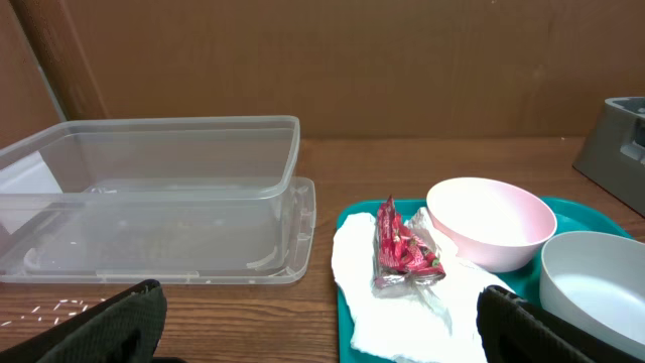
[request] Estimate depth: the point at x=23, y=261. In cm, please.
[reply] Its depth is about 33.6 centimeters.
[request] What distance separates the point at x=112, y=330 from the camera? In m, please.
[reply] Around 0.072 meters.
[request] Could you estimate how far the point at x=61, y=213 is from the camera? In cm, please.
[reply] About 29.0 centimeters from the camera.
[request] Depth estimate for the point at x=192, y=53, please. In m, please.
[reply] It's 0.559 meters away.
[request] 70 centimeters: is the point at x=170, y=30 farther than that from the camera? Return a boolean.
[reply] false
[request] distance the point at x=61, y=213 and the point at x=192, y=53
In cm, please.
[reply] The distance is about 36.7 centimeters.
